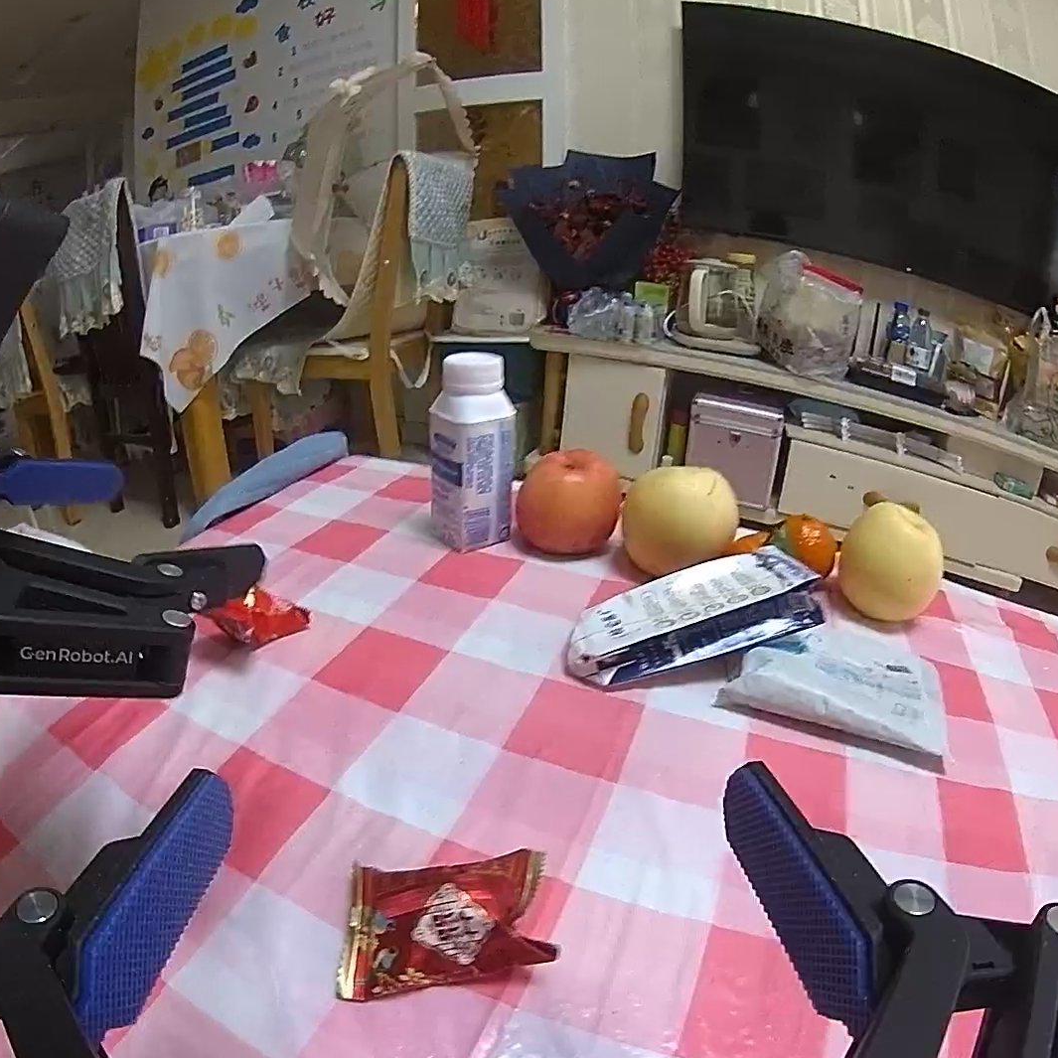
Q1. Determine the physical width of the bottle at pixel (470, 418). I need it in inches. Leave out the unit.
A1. 2.2

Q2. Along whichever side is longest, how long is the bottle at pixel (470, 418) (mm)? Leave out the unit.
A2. 139

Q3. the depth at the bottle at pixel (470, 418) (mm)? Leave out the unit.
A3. 387

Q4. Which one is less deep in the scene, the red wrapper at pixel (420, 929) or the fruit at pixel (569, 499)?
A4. red wrapper

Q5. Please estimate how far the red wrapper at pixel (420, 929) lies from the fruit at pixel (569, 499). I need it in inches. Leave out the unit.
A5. 11.9

